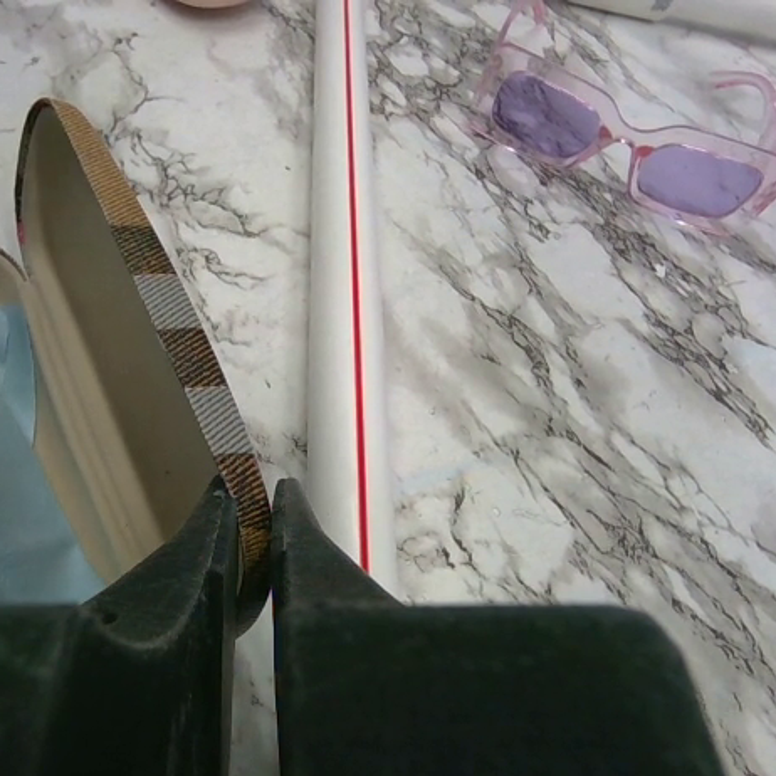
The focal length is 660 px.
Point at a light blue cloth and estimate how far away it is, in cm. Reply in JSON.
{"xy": [7, 550], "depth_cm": 17.3}
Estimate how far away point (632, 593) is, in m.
0.208
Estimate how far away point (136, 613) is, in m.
0.075
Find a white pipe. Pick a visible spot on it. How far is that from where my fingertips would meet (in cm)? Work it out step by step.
Where the fingertips would meet: pixel (264, 494), depth ≈ 14.9 cm
White pipe: pixel (350, 494), depth ≈ 17.8 cm
Ahead = object depth − fingertip depth = 17.8 − 14.9 = 2.9 cm
Right of the fingertips ≈ 2.2 cm
Down from the fingertips ≈ 0.4 cm
Total distance = √(ahead² + right² + down²) = √(2.9² + 2.2² + 0.4²) = 3.7 cm
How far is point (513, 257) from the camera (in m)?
0.285
